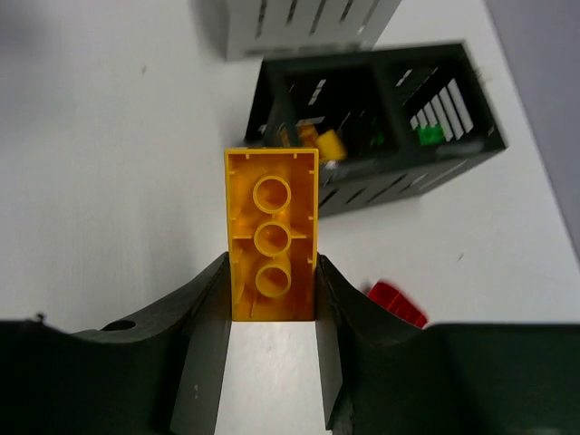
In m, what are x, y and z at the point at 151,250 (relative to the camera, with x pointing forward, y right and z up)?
(0.335, -0.131, -0.026)

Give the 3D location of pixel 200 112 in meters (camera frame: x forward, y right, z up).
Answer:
(0.382, -0.097, 0.119)

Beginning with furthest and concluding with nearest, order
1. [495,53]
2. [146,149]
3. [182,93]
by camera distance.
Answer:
[495,53] → [182,93] → [146,149]

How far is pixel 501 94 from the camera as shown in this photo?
491 mm

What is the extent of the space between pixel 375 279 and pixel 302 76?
219 mm

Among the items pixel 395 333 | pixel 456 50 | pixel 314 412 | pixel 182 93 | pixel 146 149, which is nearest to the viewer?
pixel 395 333

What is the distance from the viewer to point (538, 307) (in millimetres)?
417

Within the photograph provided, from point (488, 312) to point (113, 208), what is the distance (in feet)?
1.36

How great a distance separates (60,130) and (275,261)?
321 millimetres

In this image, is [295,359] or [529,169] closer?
[295,359]

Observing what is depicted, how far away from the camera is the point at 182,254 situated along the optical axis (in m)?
0.34

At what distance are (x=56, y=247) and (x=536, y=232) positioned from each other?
538mm

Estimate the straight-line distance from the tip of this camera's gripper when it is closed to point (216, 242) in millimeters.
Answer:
213

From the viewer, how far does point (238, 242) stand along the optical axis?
0.14 m

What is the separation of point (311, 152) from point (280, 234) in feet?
0.11

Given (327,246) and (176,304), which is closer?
(176,304)

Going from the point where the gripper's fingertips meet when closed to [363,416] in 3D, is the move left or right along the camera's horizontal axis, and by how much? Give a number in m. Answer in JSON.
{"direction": "right", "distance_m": 0.020}

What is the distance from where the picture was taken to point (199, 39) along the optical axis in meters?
0.41

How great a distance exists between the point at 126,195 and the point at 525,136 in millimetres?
509

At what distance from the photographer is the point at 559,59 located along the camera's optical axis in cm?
44.1

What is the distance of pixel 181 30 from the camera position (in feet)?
1.32

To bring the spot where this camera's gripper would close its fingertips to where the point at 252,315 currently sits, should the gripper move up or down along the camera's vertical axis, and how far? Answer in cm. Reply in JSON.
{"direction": "down", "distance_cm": 1.9}

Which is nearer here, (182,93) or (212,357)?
(212,357)

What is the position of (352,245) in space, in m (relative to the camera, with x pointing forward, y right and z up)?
(0.383, 0.067, -0.024)

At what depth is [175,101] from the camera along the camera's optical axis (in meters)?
0.38

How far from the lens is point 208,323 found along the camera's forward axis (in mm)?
96

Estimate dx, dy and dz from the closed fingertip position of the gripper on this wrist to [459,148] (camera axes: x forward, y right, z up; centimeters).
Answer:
(13.4, 14.2, 7.7)
